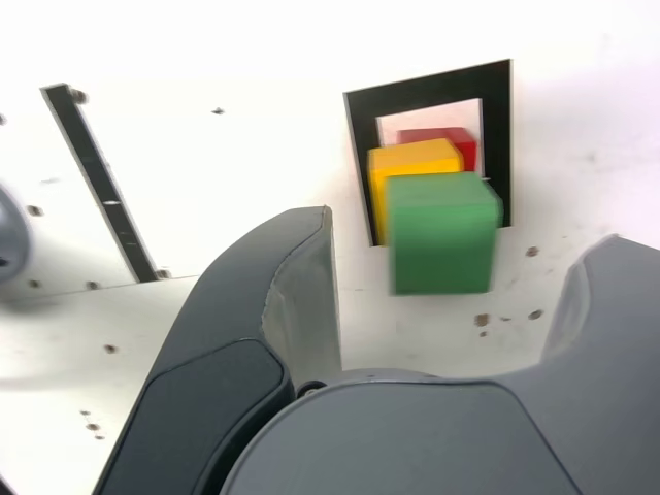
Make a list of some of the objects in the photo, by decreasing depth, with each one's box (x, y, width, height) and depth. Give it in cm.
red cube: [397, 127, 80, 45], 22.3 cm
yellow cube: [368, 138, 95, 107], 18.7 cm

